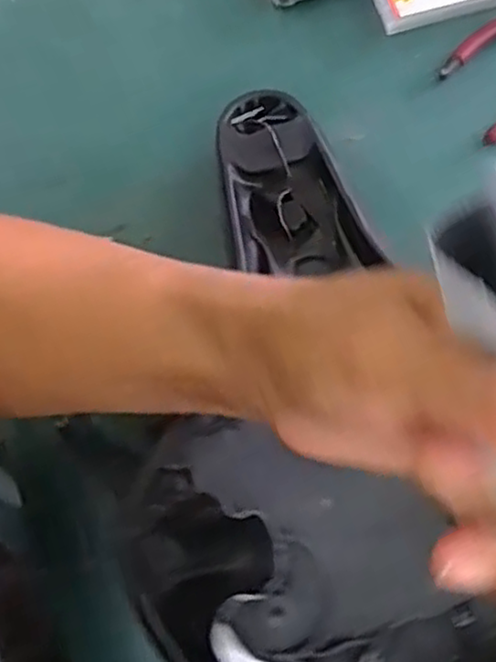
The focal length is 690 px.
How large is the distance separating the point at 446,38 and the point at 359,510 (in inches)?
9.21

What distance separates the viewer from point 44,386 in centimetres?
26.2

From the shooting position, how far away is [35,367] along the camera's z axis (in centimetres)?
25.5

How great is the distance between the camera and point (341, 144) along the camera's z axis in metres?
0.344

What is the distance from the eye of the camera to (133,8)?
1.210 feet

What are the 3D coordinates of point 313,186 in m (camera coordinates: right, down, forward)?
(0.029, -0.064, 0.298)

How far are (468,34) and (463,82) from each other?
2.8 centimetres

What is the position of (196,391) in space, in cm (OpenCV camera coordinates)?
(-1.5, 1.7, 23.6)

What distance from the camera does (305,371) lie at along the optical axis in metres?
0.177

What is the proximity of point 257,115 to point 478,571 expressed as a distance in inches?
8.47

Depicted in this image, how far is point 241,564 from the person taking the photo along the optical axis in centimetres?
27.0

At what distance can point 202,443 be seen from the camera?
0.898 feet

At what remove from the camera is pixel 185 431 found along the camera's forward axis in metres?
0.273

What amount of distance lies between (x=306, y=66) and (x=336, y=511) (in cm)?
22.1

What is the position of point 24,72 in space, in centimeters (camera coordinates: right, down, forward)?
(-12.2, -14.4, 38.4)

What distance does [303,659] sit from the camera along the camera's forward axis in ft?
0.881

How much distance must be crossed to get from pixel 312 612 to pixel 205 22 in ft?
0.930
